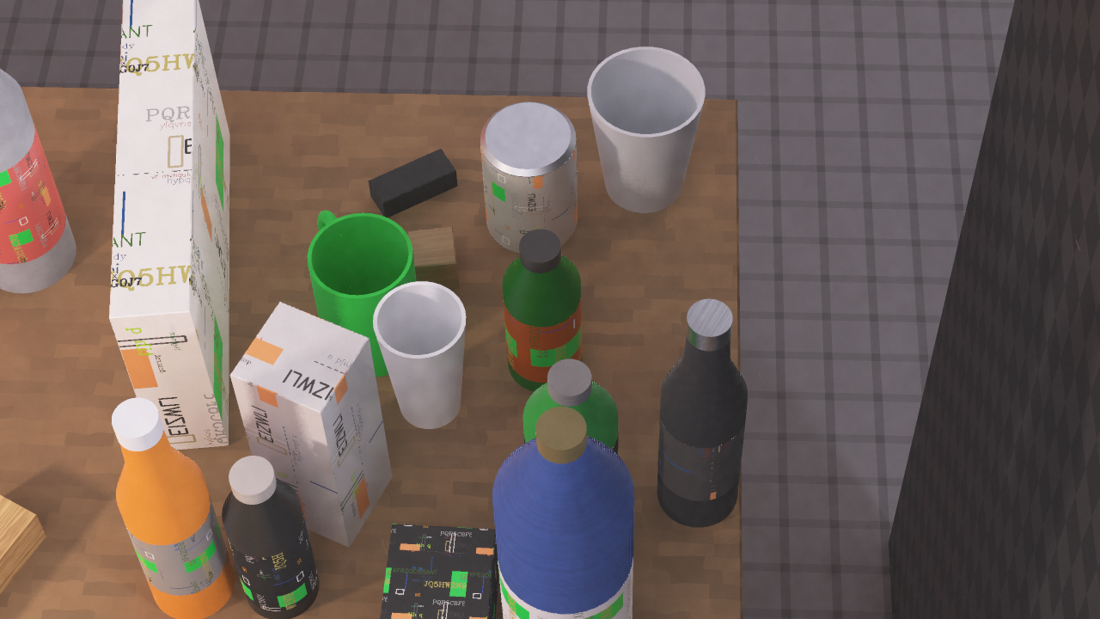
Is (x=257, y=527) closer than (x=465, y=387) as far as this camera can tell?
Yes

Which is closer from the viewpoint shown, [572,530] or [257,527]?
[572,530]

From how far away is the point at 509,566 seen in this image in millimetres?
1329

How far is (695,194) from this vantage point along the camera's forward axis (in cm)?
172.8

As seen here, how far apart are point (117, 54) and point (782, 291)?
97.3cm

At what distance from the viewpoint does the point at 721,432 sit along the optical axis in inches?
56.91

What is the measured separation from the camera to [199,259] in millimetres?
1525

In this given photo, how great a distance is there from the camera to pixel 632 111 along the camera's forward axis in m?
1.714

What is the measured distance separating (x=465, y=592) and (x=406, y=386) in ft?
0.573

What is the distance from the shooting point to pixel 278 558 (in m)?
1.445

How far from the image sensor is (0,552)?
59.77 inches

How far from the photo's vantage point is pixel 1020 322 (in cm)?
162.8

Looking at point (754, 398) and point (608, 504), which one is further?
point (754, 398)

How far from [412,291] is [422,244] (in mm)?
119

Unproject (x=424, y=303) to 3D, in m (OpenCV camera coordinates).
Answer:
(-0.092, -0.005, 1.560)

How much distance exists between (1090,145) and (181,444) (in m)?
0.698

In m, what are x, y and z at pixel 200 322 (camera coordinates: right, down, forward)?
(-0.248, 0.009, 1.503)
